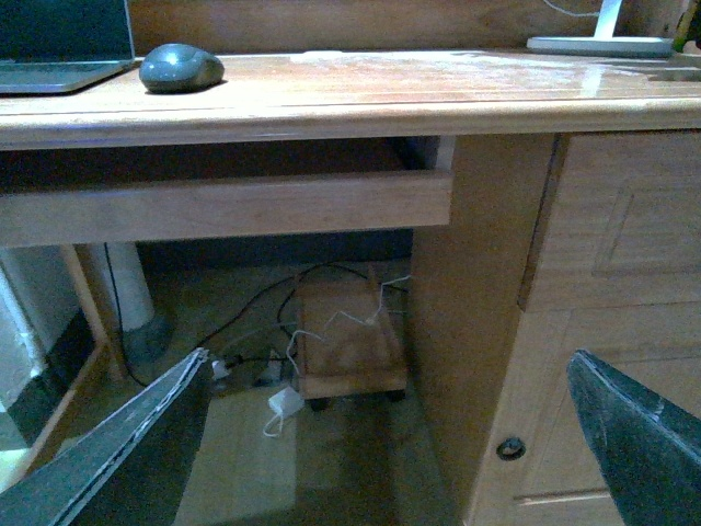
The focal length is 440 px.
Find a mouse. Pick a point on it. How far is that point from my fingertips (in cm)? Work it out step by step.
Where the fingertips would meet: at (384, 366), depth ≈ 10.0 cm
Mouse: at (176, 68), depth ≈ 37.7 cm
Forward = object depth − fingertip depth = 37.7 − 10.0 = 27.7 cm
Right of the fingertips ≈ -15.9 cm
Down from the fingertips ≈ -19.7 cm
Distance = √(forward² + right² + down²) = √(27.7² + (-15.9)² + (-19.7)²) = 37.5 cm
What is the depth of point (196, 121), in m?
0.329
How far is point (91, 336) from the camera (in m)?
1.134
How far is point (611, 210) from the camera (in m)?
0.412
